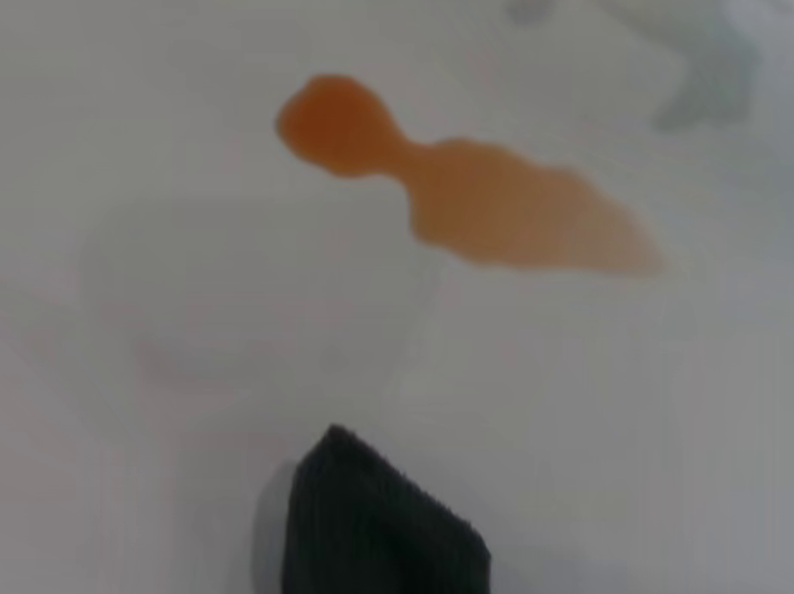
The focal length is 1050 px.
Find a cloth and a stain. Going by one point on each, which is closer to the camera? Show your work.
Cloth: pixel (374, 546), depth ≈ 22.4 cm
Stain: pixel (496, 209), depth ≈ 33.4 cm
Comparison: 22.4 < 33.4
Closer: cloth
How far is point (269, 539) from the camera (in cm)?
24.9
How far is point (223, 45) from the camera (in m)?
0.363
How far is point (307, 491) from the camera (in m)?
0.233
